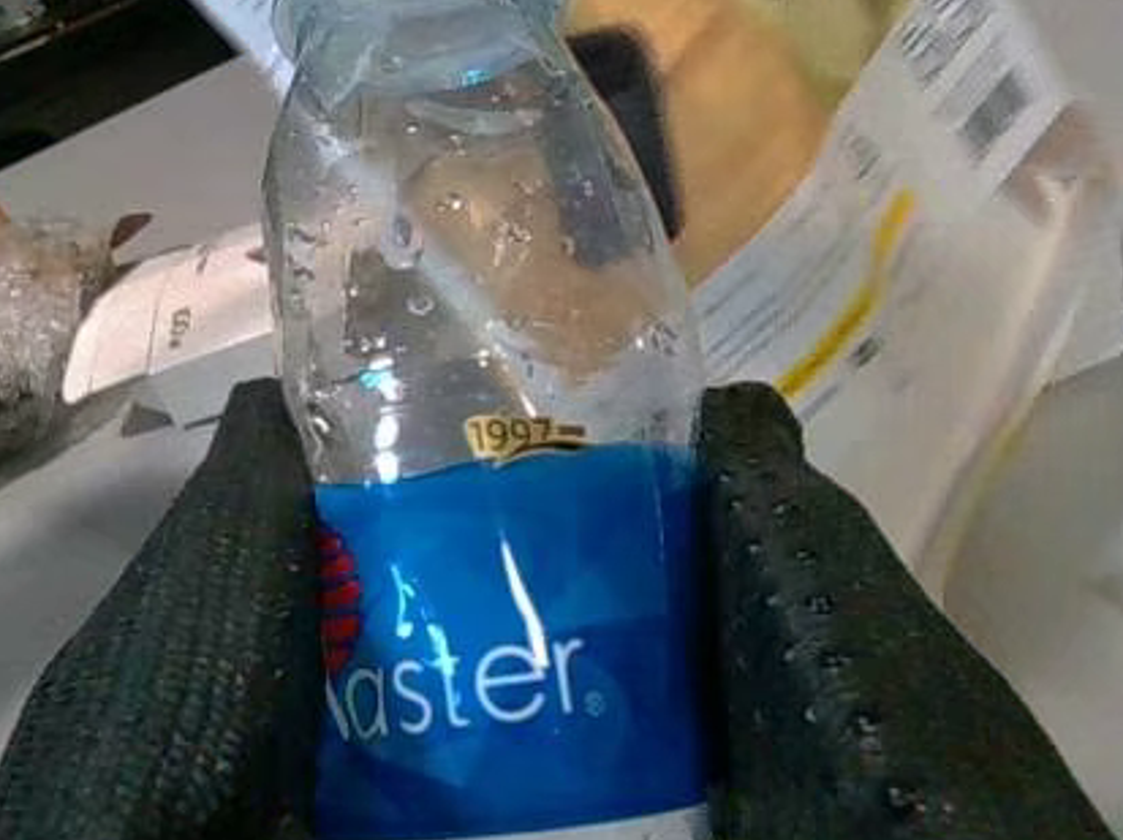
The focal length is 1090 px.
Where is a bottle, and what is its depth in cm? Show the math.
Location: (493, 365)
Endpoints: (298, 419), (694, 400)
Size in pixels = √((694 − 298)² + (419 − 400)²) = 396 px
Real size ≈ 3.1 cm
Distance = focal length × real size ÷ size in pixels = 1090 × 3.1 ÷ 396 = 8.5 cm
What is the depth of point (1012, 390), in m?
0.190
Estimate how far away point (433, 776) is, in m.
0.072
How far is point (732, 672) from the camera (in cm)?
7.4
